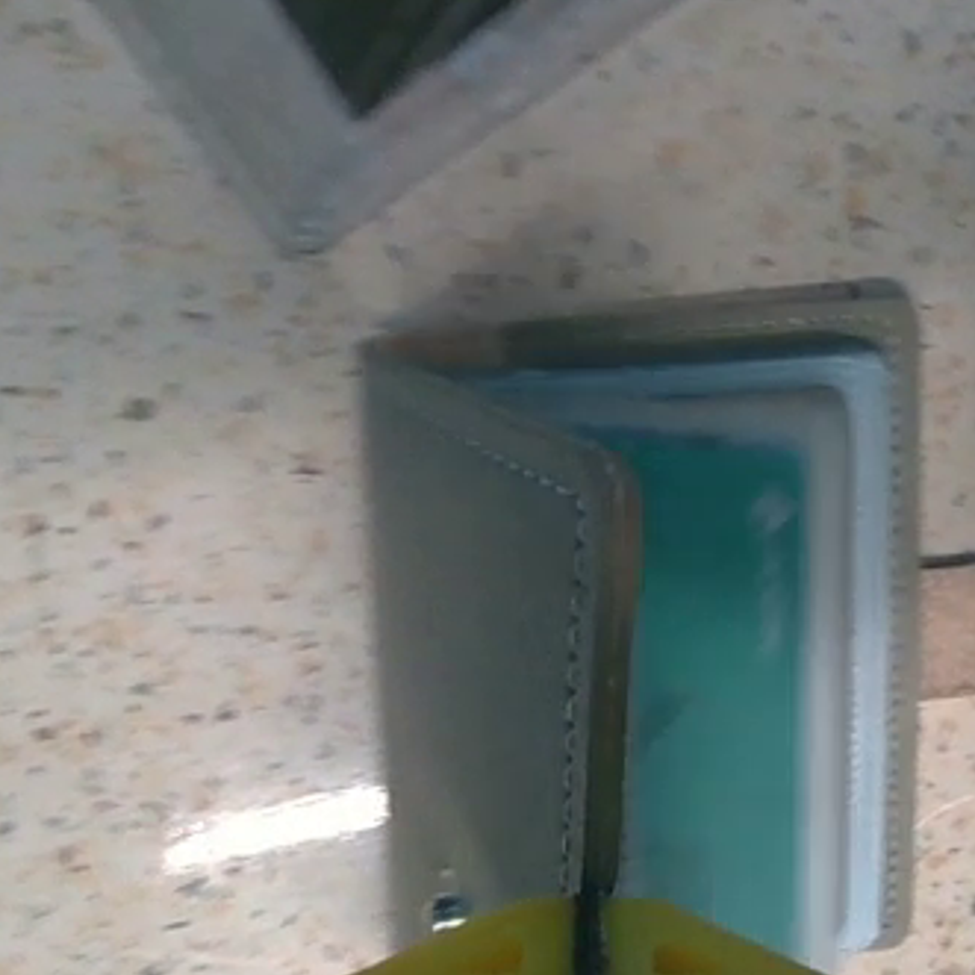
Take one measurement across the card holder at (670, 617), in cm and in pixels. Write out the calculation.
Physical size ≈ 8.1 cm
Edges: (377, 635), (913, 622)
Apparent size = √((913 - 377)² + (635 - 622)²) = 536 px
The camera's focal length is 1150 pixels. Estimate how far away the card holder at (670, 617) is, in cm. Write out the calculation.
Distance = focal length · physical size / apparent size = 1150 · 8.1 / 536 = 17.4 cm
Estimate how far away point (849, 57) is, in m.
0.154
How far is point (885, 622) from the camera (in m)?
0.175
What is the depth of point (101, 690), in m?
0.170
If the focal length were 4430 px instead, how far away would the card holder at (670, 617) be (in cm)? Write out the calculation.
Distance = focal length · physical size / apparent size = 4430 · 8.1 / 536 = 66.9 cm
